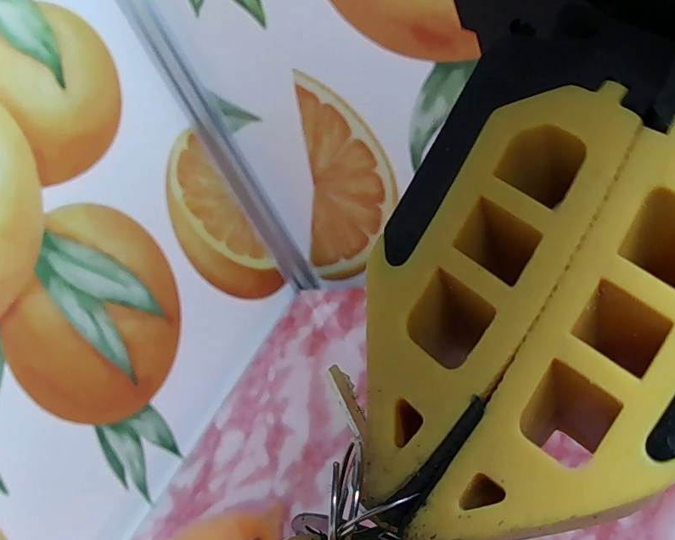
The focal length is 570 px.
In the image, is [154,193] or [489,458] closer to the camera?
[489,458]

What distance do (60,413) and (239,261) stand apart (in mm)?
359

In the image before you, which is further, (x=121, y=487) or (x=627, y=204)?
(x=121, y=487)

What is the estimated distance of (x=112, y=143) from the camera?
26.93 inches

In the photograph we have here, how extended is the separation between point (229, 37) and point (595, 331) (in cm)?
72.9

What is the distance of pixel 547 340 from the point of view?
0.207 ft

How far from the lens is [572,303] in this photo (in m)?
0.06

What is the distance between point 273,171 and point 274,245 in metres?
0.13

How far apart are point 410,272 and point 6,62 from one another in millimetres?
675

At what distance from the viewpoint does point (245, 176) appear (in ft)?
2.76

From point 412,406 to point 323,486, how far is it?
0.55 m

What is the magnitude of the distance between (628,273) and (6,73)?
0.69m

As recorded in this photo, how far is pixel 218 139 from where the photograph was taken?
0.81 m

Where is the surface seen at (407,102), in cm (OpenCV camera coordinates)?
(8.5, -20.1, 66.6)

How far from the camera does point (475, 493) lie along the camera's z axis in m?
0.07

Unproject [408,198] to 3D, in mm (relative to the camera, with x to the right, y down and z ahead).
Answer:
(10, -10, 77)

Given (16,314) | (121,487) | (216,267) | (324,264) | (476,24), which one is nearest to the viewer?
(476,24)

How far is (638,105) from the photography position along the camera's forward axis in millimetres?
61

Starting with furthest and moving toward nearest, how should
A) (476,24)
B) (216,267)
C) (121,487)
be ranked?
(216,267), (121,487), (476,24)

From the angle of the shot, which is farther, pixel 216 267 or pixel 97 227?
pixel 216 267

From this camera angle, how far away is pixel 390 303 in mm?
76

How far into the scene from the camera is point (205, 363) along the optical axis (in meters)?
0.79

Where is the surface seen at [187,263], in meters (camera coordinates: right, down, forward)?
(-0.207, -0.009, 0.776)
